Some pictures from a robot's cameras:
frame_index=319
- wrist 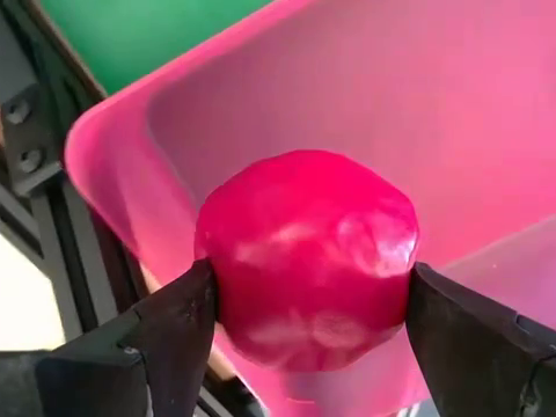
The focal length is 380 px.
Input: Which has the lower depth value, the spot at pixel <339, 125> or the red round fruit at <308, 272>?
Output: The closer one is the red round fruit at <308, 272>.
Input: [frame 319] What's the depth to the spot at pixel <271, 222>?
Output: 8.6 centimetres.
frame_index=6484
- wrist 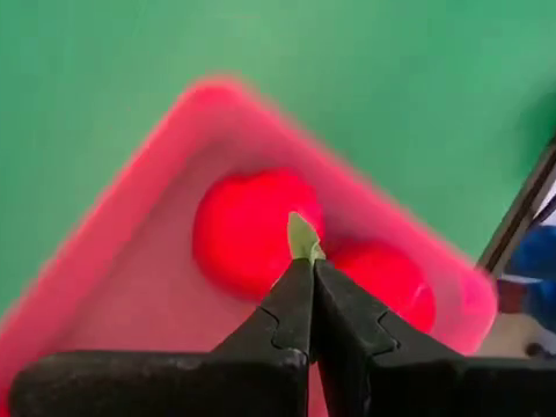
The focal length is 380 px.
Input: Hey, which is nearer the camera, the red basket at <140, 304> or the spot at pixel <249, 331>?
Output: The spot at pixel <249, 331> is the nearer one.
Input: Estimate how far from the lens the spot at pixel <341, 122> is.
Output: Depth: 25.8 centimetres.
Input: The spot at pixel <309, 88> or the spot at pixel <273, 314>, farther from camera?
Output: It's the spot at pixel <309, 88>.
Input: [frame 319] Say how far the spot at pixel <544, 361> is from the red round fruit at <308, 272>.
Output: 4.4 centimetres or so.
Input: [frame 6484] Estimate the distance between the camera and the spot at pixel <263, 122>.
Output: That's 24.8 centimetres.
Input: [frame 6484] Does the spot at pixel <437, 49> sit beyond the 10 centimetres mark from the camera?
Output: Yes
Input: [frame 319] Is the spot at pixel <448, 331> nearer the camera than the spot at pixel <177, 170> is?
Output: Yes
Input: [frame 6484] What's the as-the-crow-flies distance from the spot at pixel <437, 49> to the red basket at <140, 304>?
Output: It's about 26.7 centimetres.
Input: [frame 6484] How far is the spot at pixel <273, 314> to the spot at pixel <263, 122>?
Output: It's about 19.3 centimetres.
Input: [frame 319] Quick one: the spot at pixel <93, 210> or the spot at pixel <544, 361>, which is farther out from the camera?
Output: Probably the spot at pixel <93, 210>.
